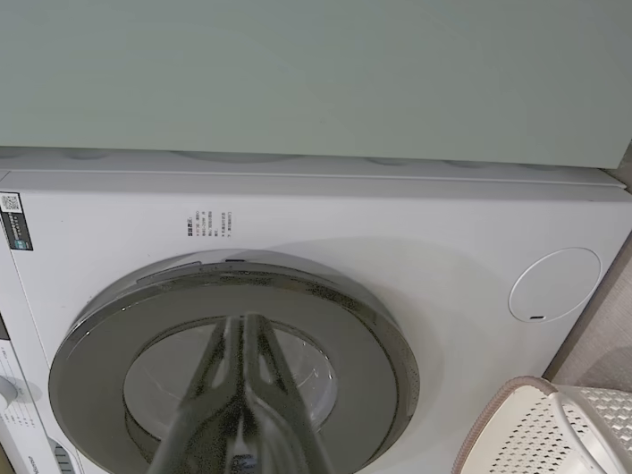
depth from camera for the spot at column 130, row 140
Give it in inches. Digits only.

15.2

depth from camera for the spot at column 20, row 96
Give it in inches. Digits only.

13.8

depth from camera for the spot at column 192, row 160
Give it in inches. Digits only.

17.6

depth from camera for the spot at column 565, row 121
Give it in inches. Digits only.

18.4

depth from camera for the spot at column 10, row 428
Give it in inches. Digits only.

23.1

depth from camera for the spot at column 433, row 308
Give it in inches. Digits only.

21.9

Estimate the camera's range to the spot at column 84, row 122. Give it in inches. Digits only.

14.5

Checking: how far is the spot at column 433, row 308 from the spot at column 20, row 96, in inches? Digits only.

19.6

